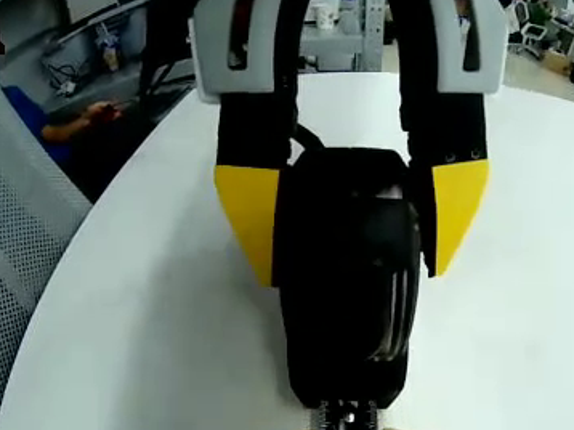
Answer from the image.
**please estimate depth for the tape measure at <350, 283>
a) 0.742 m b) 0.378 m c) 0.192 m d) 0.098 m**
d

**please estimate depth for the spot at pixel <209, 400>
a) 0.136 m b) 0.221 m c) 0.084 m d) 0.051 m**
a

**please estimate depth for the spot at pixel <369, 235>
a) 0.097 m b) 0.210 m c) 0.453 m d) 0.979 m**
a

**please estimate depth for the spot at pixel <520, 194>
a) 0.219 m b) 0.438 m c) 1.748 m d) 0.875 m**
a

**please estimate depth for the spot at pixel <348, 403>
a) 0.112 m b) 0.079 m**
a

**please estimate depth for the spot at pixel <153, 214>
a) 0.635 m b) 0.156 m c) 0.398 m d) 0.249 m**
d

